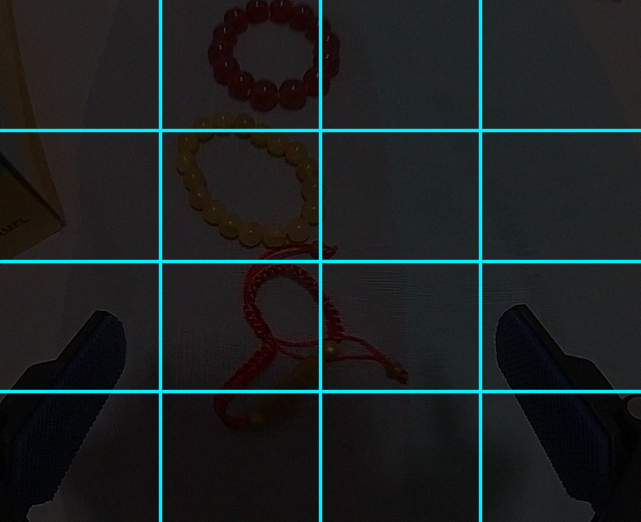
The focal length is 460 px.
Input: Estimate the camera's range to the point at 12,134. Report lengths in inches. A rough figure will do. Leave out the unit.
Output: 6
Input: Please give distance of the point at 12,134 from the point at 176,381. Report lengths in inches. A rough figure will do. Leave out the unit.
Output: 5
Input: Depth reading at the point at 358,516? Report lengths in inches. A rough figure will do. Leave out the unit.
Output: 6
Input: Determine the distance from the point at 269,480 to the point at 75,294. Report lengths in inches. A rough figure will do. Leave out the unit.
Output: 4
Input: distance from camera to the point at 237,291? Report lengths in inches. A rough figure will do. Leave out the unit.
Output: 7
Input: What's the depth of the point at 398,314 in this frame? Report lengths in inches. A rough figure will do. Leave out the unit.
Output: 7
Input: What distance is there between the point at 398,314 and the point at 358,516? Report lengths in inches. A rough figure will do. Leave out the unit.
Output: 3
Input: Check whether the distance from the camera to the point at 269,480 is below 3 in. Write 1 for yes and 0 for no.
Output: 0
